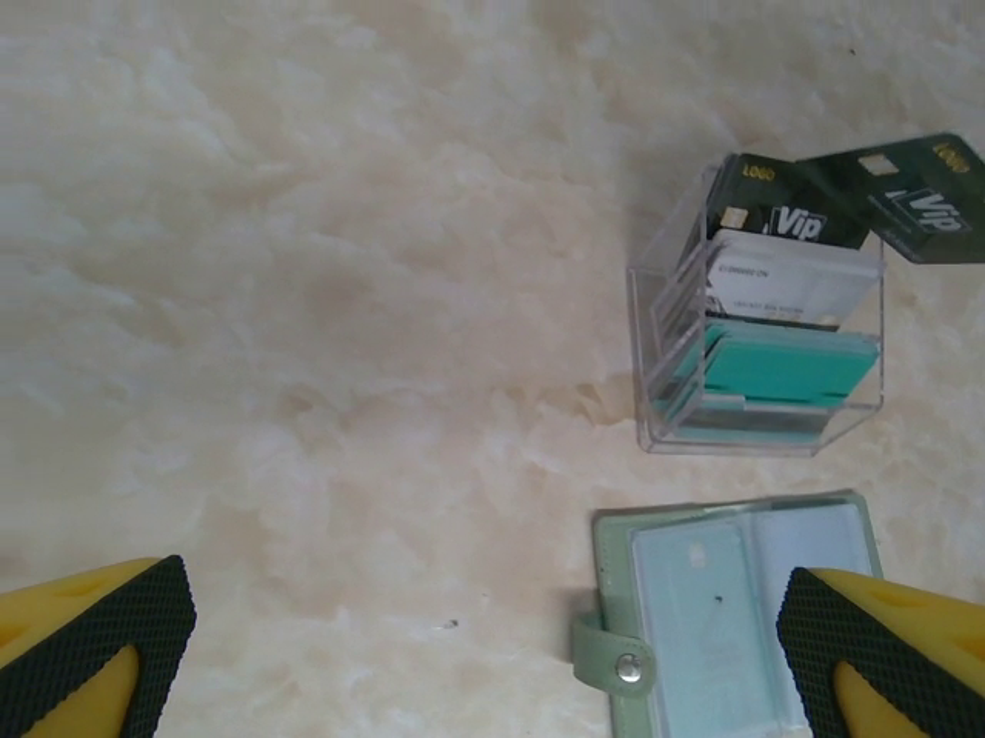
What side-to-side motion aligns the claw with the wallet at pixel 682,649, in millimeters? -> It comes to 87 millimeters right.
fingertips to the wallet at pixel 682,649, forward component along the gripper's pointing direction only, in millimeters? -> Around 116 millimeters forward.
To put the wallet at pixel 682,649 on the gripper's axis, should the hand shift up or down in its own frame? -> It's down.
